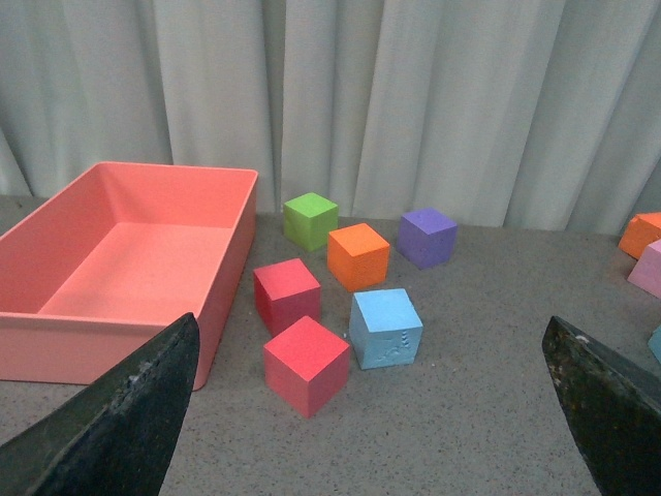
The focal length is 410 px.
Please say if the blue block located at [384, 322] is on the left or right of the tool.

With respect to the fingers, the blue block located at [384, 322] is located on the right.

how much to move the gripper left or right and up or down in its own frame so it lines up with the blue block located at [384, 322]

The sideways and vertical offset from the gripper's axis to the blue block located at [384, 322] is 48mm right and 202mm down.

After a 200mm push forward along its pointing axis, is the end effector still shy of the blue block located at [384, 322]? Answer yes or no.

Yes

